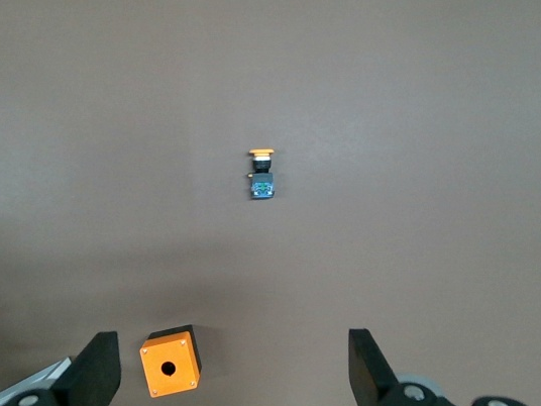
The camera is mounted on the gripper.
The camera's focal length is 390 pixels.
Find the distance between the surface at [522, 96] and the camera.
64.0 cm
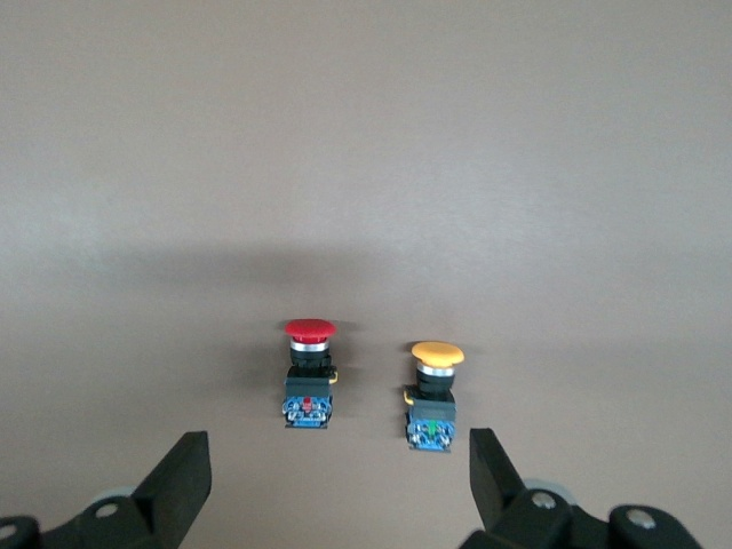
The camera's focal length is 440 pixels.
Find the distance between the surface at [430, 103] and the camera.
32.5 cm
